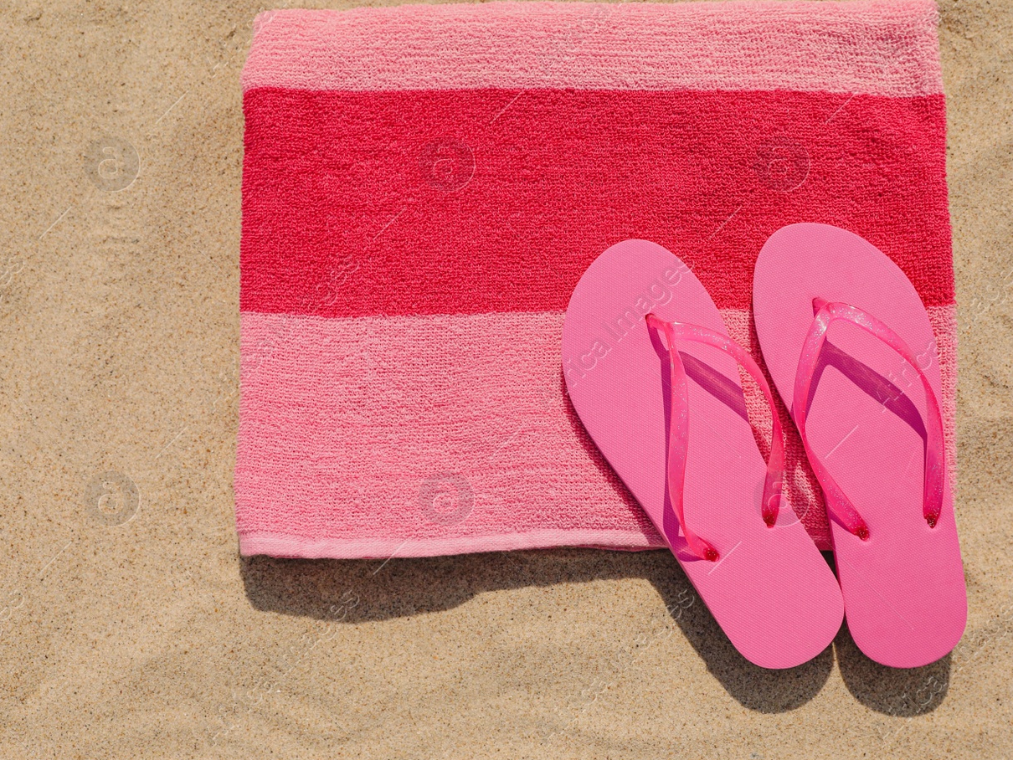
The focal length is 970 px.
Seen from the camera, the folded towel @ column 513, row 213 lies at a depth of 549 mm.
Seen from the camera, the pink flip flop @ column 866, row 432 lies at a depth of 551 mm.
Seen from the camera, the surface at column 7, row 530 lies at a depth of 565 mm.
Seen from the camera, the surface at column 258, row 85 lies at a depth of 545 mm.
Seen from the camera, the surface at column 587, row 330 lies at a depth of 546 mm.
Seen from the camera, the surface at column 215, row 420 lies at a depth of 574 mm.
